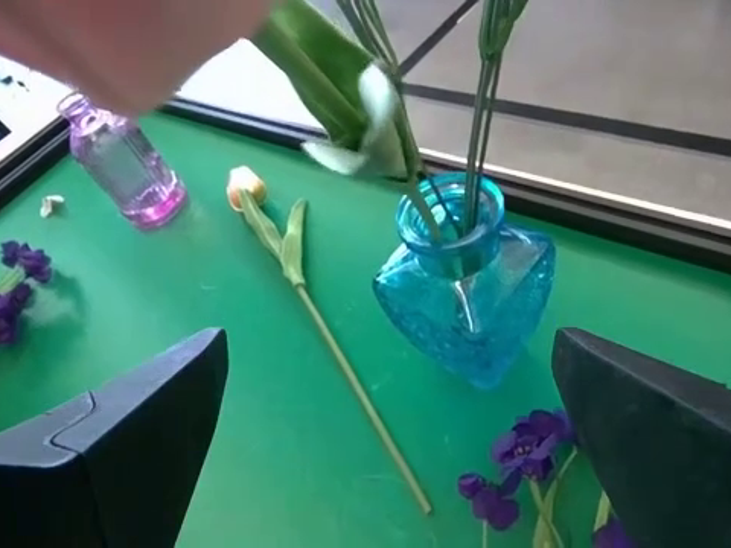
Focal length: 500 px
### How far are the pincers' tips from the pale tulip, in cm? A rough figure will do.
35 centimetres

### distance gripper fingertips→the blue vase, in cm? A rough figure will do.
11 centimetres

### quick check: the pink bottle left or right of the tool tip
Left

